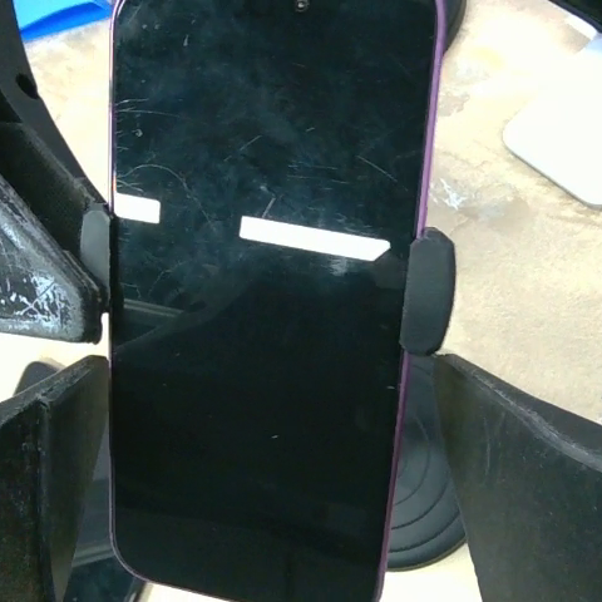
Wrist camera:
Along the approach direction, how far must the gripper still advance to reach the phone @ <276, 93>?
Approximately 2.1 cm.
